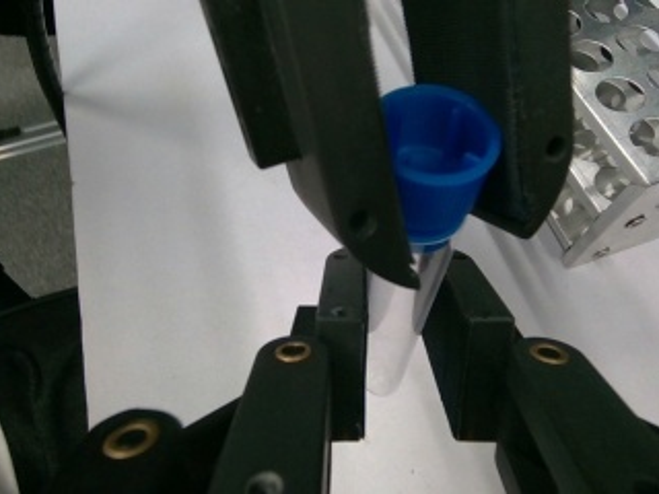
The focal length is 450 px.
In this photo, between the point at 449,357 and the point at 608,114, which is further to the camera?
the point at 608,114

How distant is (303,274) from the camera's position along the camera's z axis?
231mm

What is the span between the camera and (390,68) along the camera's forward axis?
0.290 meters

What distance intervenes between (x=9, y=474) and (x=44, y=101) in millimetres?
1241

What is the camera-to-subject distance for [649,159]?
0.517 ft

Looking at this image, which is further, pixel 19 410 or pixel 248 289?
pixel 19 410

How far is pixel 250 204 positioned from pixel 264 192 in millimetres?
11

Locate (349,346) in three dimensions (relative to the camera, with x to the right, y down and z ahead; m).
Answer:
(0.003, 0.017, 0.074)

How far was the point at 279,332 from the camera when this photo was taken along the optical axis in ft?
0.717

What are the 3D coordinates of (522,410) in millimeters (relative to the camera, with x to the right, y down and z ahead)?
(27, 23, 61)

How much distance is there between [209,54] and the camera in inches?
12.15

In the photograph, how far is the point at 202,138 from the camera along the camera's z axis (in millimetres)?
277

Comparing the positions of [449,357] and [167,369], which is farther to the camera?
[167,369]

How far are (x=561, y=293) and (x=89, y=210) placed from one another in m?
0.257

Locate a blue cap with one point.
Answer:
[439,163]

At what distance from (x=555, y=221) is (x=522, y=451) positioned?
0.181 meters

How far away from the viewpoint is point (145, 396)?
0.211 meters

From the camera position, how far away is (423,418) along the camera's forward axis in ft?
0.638

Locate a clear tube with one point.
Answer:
(398,330)
